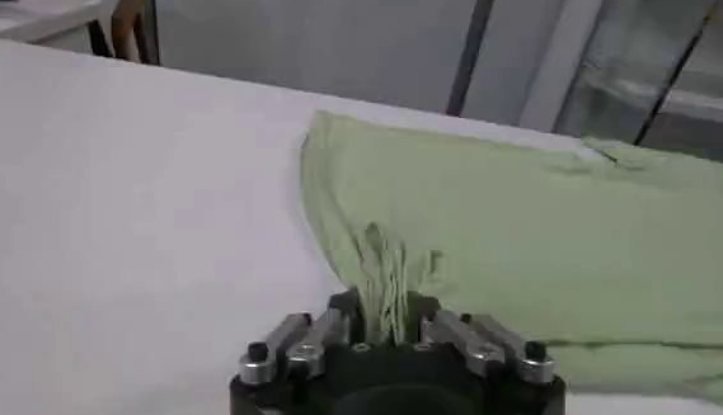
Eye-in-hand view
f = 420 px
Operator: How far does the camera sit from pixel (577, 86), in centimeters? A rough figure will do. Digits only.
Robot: 132
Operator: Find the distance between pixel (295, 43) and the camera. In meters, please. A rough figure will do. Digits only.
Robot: 1.65
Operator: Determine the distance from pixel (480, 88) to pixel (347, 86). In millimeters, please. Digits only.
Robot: 559
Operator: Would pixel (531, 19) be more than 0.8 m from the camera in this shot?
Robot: Yes
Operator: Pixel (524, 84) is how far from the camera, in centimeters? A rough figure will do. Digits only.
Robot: 174
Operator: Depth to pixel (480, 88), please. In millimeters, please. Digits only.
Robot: 1753
